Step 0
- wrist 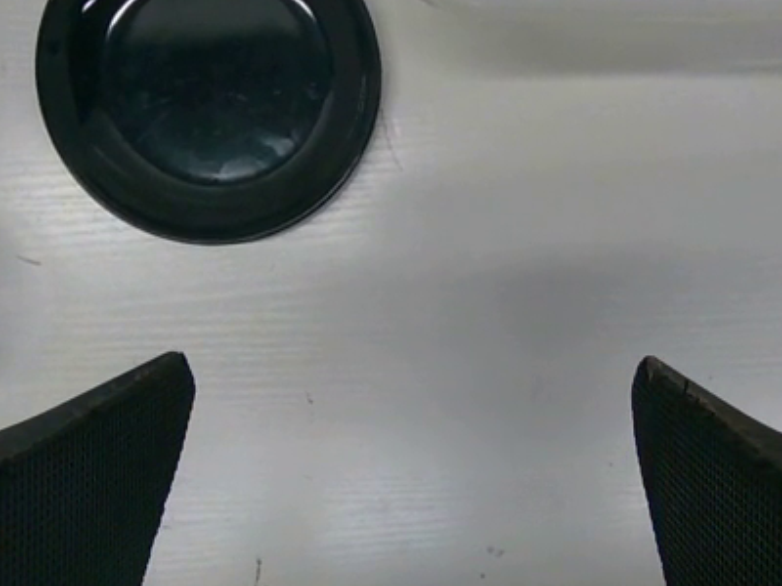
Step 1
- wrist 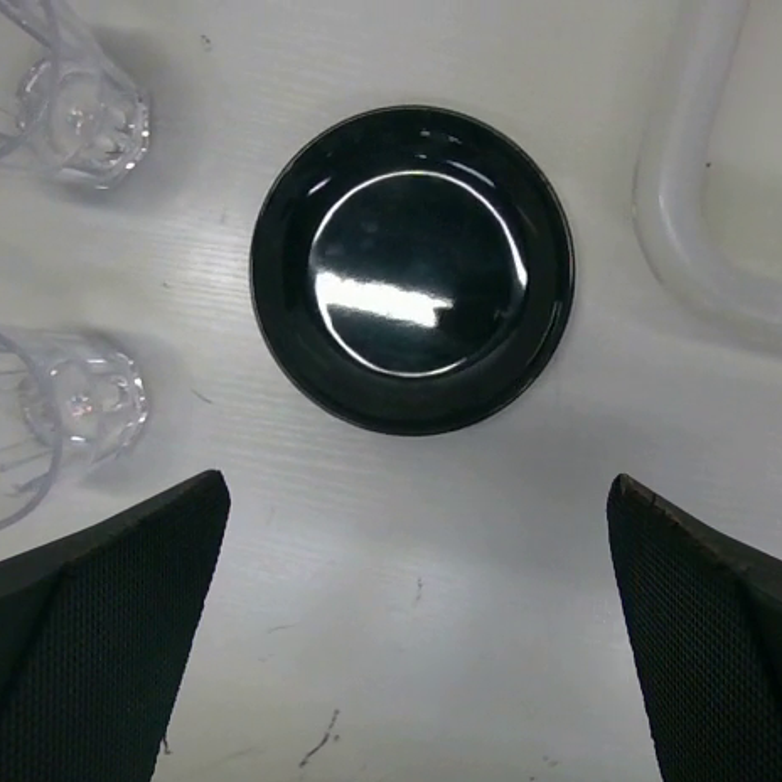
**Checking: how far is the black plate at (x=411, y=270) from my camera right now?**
31.6 centimeters.

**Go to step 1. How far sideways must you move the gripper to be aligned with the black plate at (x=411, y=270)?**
Left 0.9 centimeters.

